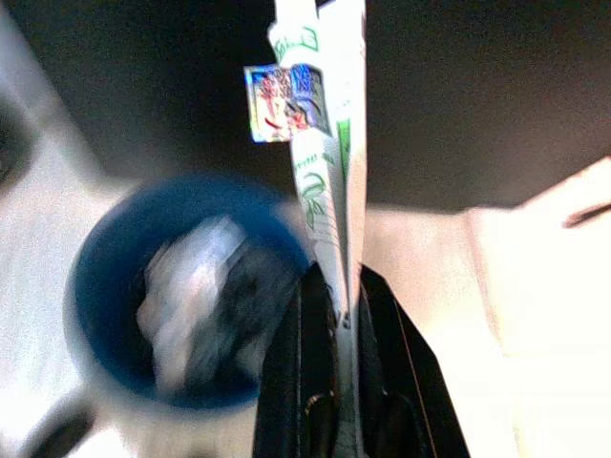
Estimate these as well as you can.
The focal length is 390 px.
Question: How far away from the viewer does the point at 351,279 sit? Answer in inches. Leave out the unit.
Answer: 3.4

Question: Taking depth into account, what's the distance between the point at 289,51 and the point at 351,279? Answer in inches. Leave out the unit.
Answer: 2.6

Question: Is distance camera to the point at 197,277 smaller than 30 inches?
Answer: yes

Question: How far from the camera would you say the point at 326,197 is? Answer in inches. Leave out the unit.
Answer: 3.6

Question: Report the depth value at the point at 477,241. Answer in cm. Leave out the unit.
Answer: 89.5

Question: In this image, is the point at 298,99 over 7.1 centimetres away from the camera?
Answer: yes

